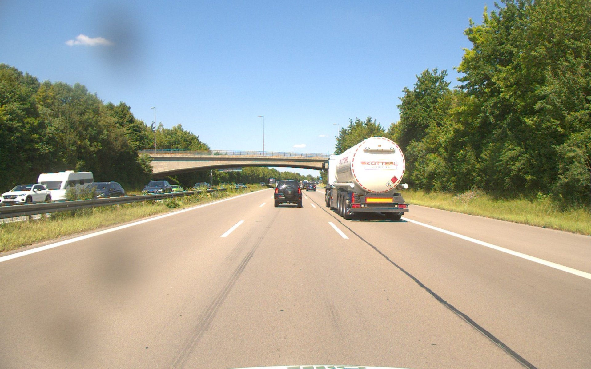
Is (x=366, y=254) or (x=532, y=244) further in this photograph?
(x=532, y=244)

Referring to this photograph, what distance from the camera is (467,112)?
37814mm

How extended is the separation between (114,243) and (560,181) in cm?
2125

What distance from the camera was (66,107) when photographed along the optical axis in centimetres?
6668

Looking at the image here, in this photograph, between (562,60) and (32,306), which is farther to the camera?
(562,60)

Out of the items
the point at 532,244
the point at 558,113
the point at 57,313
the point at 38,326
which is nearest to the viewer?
the point at 38,326

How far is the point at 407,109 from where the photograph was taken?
55.7 metres

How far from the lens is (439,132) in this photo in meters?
50.0

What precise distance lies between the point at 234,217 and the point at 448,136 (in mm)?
27568

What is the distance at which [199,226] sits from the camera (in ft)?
55.4

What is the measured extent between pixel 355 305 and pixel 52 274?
5.08m

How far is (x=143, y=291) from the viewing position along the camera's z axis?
22.6 ft

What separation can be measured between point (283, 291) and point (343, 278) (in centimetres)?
136

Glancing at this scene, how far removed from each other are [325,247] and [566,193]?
1906 cm

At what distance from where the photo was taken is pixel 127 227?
653 inches

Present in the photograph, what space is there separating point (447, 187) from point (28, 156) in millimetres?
44892

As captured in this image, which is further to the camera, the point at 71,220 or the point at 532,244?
the point at 71,220

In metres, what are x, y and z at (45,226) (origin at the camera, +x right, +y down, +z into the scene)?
(-7.28, 1.22, 14.18)

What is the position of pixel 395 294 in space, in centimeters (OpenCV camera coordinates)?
(131, 150, 688)

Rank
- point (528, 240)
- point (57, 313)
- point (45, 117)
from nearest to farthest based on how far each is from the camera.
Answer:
point (57, 313), point (528, 240), point (45, 117)

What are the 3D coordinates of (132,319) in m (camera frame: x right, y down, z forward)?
(-1.88, 1.47, 5.56)

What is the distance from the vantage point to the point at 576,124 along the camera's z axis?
2484 cm

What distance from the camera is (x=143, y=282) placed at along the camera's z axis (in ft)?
24.7
